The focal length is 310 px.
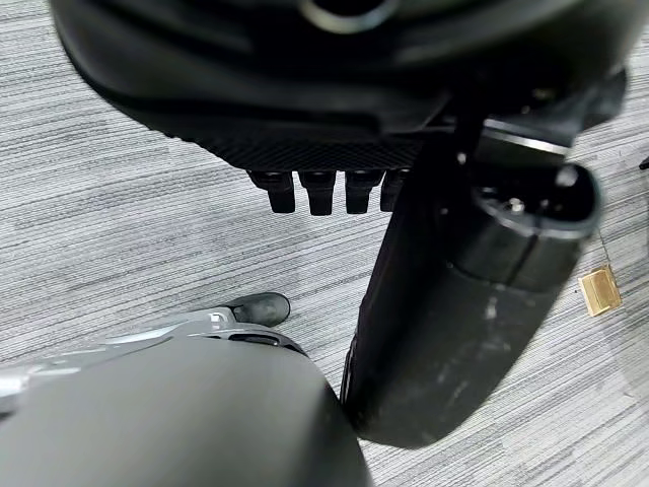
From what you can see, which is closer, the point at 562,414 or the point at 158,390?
the point at 158,390

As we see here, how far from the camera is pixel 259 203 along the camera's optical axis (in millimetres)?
608

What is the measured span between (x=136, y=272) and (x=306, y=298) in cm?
30.8

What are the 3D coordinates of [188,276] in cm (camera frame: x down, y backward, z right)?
(3.7, -56.2, -28.0)

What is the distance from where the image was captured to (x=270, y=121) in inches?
2.38

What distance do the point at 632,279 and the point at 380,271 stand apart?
1.15 m

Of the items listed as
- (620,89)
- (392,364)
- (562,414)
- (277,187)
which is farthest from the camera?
(562,414)

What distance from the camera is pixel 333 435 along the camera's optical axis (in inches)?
3.75

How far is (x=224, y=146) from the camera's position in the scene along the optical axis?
7.9 centimetres

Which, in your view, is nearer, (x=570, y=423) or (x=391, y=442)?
(x=391, y=442)

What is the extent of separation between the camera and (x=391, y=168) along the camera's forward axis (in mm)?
91

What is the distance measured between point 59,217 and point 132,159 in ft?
0.51

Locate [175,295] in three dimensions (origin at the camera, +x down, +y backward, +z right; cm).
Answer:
(7.1, -55.4, -29.8)

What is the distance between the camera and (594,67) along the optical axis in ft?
0.14

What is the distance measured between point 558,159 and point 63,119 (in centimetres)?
75.4

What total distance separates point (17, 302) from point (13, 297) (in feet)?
0.03

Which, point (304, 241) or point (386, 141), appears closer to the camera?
point (386, 141)

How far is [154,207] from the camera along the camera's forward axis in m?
0.56

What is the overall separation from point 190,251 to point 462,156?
23.38 inches

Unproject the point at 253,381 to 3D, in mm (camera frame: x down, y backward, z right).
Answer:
(46, -113, -32)

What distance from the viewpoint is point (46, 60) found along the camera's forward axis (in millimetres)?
538

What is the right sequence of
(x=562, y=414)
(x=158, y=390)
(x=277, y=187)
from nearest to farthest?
(x=158, y=390), (x=277, y=187), (x=562, y=414)

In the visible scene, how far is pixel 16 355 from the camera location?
492mm
